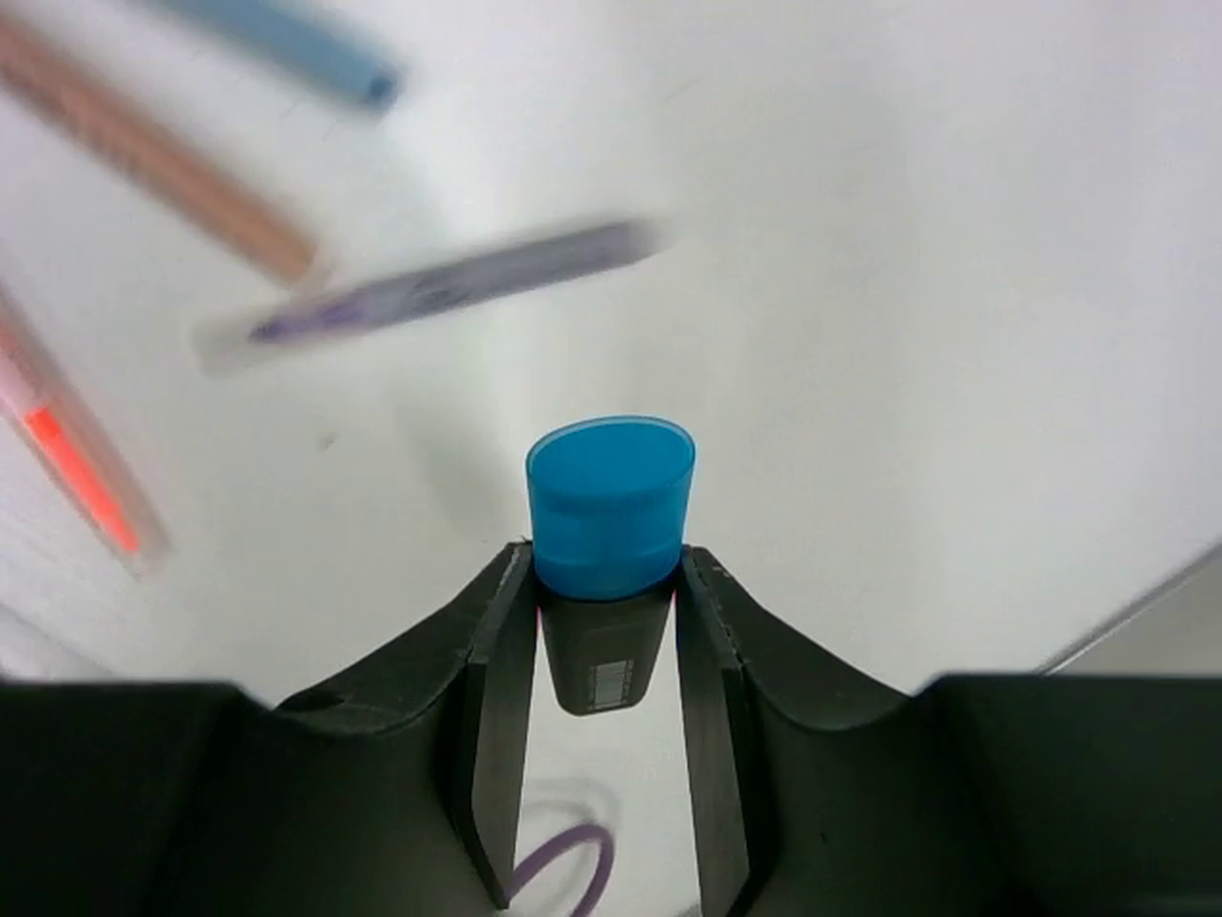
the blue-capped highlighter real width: 0.023m.
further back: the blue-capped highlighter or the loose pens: The loose pens.
